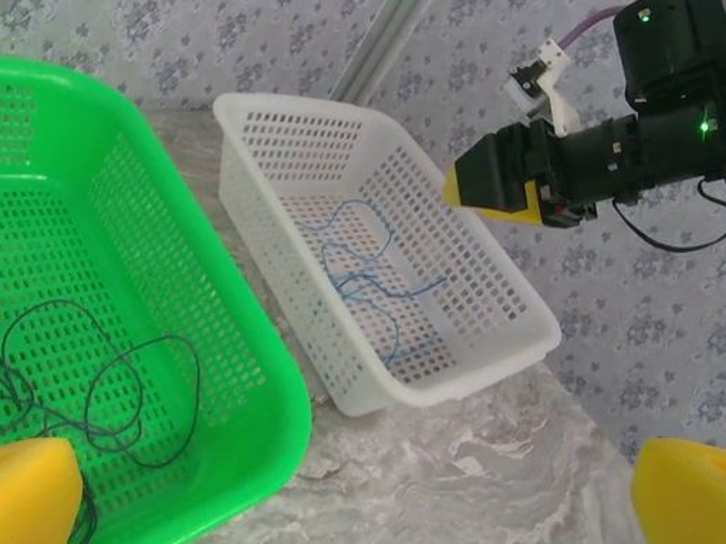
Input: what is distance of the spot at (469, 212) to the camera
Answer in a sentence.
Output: From the look of it, the spot at (469, 212) is 624mm from the camera.
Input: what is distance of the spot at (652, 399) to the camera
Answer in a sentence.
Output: From the look of it, the spot at (652, 399) is 706mm from the camera.
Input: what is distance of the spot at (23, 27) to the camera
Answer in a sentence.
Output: From the look of it, the spot at (23, 27) is 477mm from the camera.
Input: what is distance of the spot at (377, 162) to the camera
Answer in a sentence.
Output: From the look of it, the spot at (377, 162) is 691mm from the camera.
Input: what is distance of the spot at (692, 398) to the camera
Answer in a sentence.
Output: From the look of it, the spot at (692, 398) is 678mm from the camera.
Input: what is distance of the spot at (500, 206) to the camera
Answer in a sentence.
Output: From the look of it, the spot at (500, 206) is 416mm from the camera.
